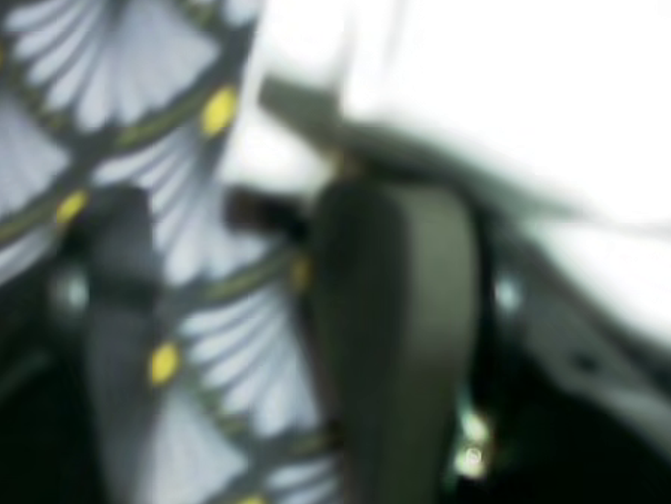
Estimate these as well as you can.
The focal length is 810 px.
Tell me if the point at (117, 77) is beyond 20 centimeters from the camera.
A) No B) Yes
A

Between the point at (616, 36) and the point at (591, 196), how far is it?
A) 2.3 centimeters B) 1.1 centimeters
A

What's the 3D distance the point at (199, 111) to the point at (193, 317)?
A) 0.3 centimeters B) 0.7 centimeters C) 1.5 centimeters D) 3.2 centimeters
D

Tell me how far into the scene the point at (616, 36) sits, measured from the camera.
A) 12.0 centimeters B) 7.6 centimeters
A

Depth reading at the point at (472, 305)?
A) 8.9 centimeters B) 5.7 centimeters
A

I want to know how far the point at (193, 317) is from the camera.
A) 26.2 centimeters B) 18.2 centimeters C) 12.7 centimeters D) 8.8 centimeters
C

